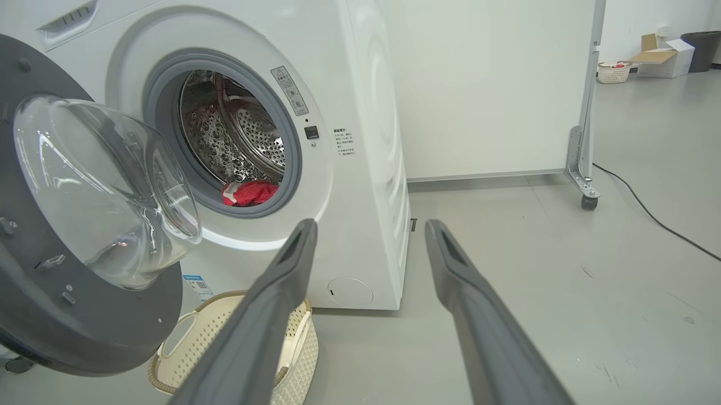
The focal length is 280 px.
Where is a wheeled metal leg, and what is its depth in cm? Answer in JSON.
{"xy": [589, 200], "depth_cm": 80.7}
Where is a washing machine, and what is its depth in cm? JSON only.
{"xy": [234, 124], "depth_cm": 69.6}
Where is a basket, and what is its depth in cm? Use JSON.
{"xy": [171, 364], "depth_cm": 49.2}
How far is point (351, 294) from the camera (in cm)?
61.1
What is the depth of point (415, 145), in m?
1.01
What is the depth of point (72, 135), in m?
0.29
